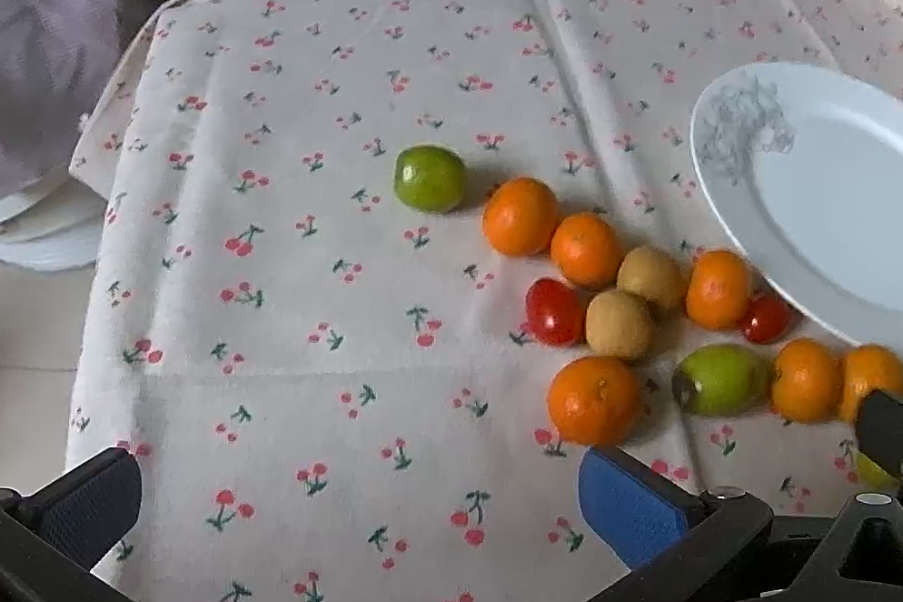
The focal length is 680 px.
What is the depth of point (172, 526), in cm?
21.6
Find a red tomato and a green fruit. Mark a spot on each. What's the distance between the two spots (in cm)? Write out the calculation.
Red tomato: at (554, 311), depth ≈ 24.1 cm
Green fruit: at (429, 171), depth ≈ 27.5 cm
Difference across the image ≈ 7.1 cm
Depth difference = 27.5 - 24.1 = 3.4 cm
Total distance = √(difference across the image² + depth difference²) = √(7.1² + 3.4²) = 7.9 cm
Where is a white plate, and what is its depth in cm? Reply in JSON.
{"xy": [838, 192], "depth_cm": 27.7}
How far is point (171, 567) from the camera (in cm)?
20.7
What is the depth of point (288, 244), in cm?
28.7
